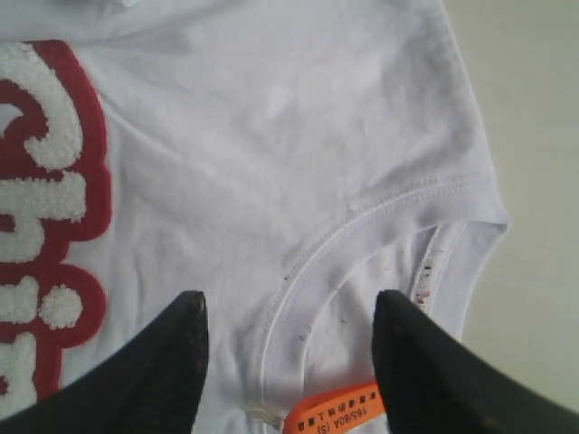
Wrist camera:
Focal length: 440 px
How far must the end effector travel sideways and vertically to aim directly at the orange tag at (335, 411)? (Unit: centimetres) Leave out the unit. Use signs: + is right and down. 2, 7
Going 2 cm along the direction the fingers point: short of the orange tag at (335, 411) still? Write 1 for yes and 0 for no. 1
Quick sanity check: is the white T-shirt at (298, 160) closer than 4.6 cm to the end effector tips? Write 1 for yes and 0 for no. 0
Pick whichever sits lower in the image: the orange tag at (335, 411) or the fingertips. the orange tag at (335, 411)
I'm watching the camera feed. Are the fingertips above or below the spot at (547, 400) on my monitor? above
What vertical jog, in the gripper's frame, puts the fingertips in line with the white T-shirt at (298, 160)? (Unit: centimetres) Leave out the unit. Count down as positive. -2
